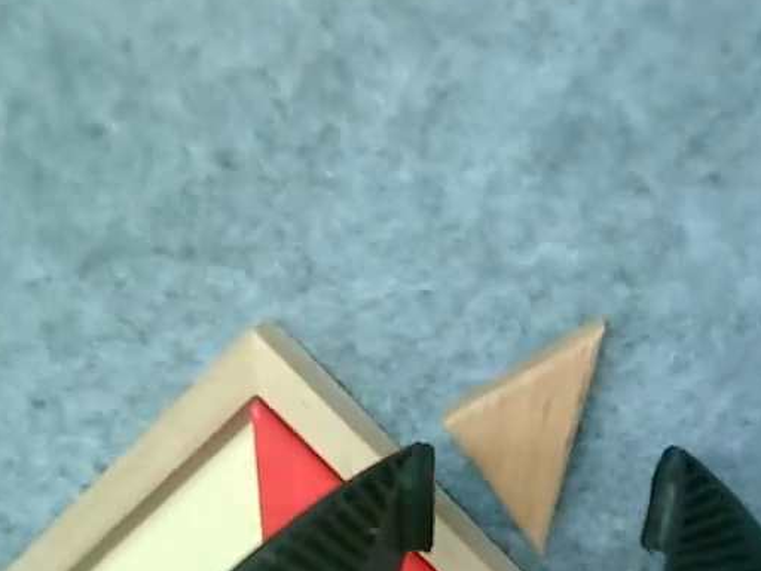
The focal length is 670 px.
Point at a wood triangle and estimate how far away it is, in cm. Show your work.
Position in the image: (532, 418)
Endpoints: (458, 404), (574, 437)
Size in pixels = sqrt((574 - 458)^2 + (437 - 404)^2) = 121 px
Actual size ≈ 2.2 cm
Distance = focal length * actual size / size in pixels = 670 * 2.2 / 121 = 12.2 cm
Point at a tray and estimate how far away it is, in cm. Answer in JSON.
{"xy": [134, 485], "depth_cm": 14.1}
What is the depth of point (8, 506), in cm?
15.8
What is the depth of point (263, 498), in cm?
13.6
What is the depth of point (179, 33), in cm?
12.0
